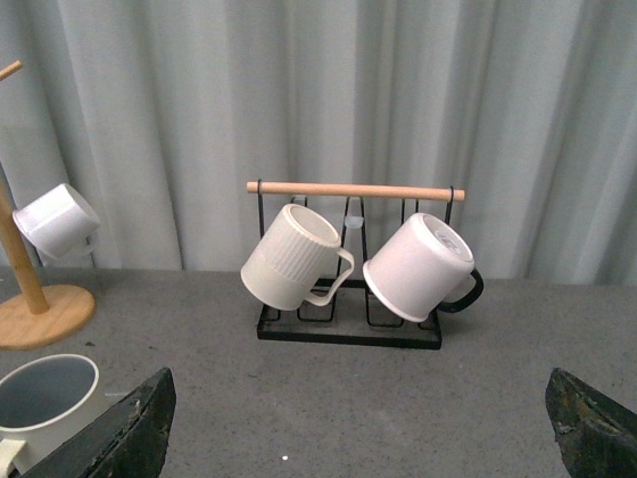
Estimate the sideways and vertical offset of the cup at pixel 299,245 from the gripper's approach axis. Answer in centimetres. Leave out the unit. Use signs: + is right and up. [-2.5, -13.9]
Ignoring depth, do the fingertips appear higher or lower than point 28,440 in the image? higher
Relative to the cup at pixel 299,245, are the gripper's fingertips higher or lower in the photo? lower
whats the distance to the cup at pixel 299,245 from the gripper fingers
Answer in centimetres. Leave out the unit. 38.1
